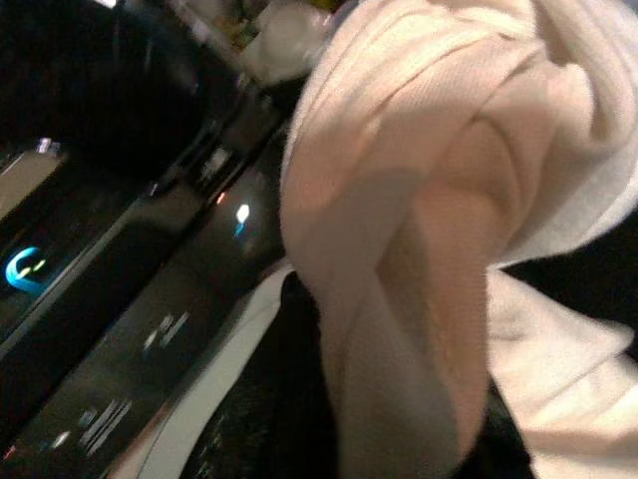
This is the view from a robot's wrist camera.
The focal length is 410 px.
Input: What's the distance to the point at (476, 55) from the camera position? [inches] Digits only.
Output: 2.9
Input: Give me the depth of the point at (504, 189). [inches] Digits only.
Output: 2.7
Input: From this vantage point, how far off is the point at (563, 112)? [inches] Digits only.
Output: 2.7
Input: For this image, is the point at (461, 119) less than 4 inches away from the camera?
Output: yes
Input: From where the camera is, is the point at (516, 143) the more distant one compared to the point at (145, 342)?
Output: no
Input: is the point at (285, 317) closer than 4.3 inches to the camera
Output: yes
